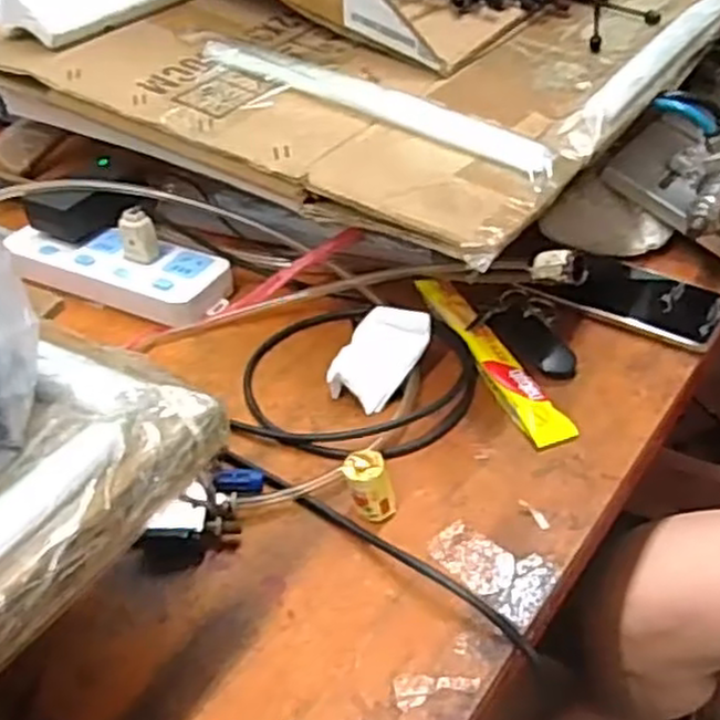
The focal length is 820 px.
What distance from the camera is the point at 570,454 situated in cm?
53.8

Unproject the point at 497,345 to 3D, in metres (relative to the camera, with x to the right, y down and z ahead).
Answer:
(0.103, -0.011, 0.610)

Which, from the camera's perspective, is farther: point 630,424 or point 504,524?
point 630,424

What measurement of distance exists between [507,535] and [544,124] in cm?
31.4

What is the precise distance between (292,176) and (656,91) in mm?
308

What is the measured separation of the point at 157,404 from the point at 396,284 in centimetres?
32.3

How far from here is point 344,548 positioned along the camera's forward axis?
488 millimetres

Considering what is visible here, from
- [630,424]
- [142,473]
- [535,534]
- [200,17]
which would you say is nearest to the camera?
[142,473]

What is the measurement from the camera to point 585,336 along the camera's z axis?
0.64 metres

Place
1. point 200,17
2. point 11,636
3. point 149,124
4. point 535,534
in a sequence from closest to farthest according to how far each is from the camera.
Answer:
point 11,636 → point 535,534 → point 149,124 → point 200,17

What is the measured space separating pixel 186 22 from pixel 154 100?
14.6 cm

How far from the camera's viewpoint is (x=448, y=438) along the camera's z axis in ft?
1.82

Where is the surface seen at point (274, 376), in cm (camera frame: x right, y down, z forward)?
(-6.4, 1.2, 61.7)

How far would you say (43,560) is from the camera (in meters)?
0.33

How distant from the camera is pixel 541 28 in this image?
754mm

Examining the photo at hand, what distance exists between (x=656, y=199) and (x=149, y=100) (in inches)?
16.86

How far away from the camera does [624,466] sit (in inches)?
20.82

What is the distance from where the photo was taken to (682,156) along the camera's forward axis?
71.3 centimetres

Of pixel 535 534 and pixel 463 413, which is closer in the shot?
pixel 535 534

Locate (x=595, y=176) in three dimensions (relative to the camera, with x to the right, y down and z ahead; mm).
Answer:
(206, -160, 708)

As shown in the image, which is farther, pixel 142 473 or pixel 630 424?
pixel 630 424

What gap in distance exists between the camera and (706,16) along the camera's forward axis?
2.417 feet

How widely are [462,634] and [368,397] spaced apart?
0.620 feet
